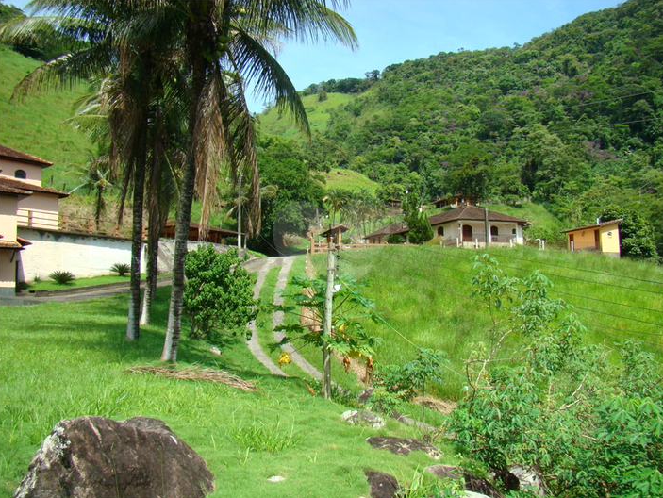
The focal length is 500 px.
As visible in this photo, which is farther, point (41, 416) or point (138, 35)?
point (138, 35)

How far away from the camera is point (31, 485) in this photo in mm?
3592

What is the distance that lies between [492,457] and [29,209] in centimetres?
2867

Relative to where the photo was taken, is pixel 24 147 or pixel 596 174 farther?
pixel 596 174

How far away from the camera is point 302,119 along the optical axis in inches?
425

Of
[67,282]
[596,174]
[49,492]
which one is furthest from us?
[596,174]

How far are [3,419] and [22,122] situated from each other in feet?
170

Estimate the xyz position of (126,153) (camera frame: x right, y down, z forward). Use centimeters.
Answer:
(-473, -221, 1163)

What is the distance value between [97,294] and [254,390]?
1779 centimetres

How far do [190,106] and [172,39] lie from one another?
166cm

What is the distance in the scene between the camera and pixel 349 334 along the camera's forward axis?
416 inches

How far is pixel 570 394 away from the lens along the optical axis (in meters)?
8.24

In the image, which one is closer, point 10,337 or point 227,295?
point 10,337

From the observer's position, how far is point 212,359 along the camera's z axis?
40.5 ft

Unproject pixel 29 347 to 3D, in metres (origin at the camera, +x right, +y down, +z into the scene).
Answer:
(-5.66, 1.85, 9.44)

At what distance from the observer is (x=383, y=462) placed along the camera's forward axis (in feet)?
19.1

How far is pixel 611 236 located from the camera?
38752mm

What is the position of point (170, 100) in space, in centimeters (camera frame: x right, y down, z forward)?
(-386, -355, 1203)

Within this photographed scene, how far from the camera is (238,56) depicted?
1018cm

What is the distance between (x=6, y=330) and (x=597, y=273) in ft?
82.0

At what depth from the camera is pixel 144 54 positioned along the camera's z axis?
11012mm

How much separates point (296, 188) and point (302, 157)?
2123 centimetres

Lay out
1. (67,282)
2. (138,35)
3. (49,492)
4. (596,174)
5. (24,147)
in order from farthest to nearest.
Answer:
(596,174)
(24,147)
(67,282)
(138,35)
(49,492)
